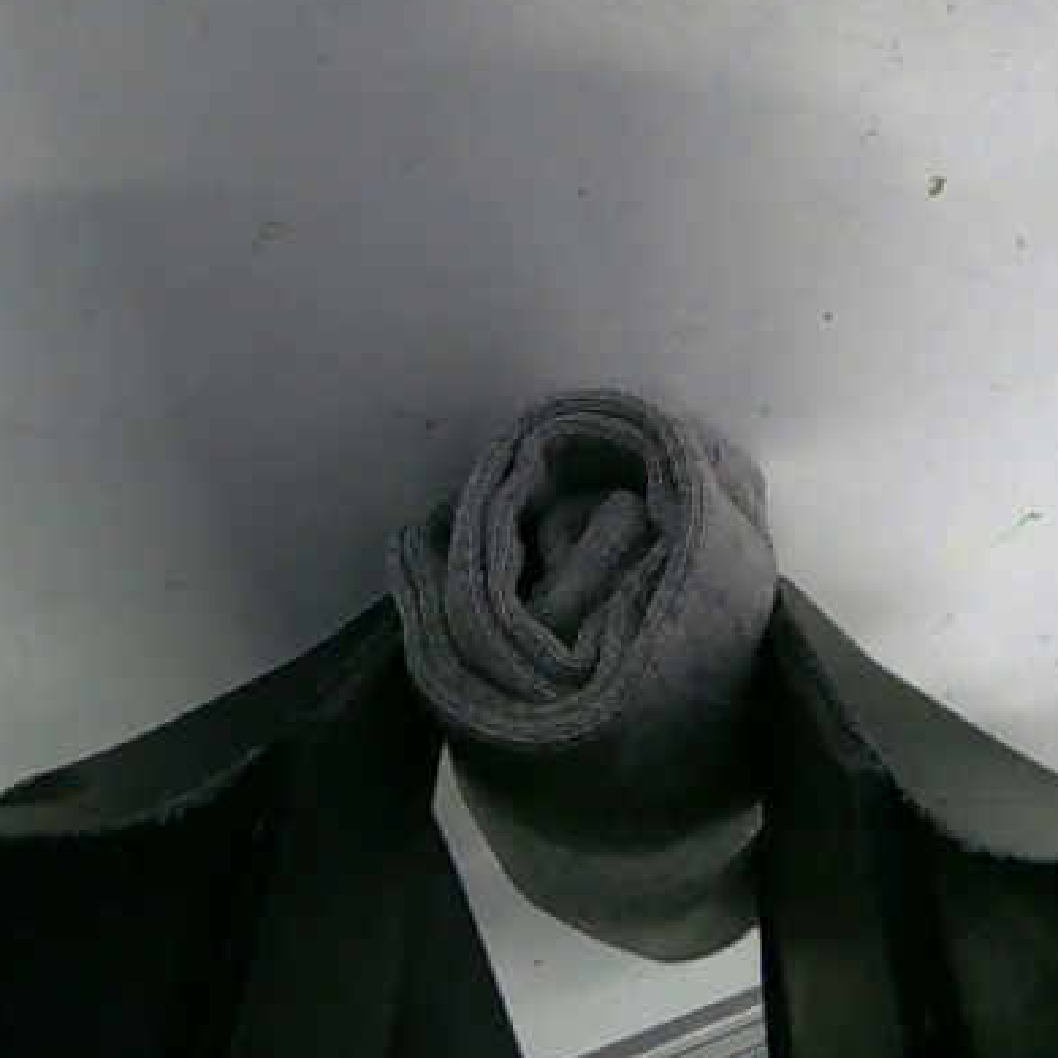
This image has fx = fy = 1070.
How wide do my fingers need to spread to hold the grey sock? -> approximately 4 cm
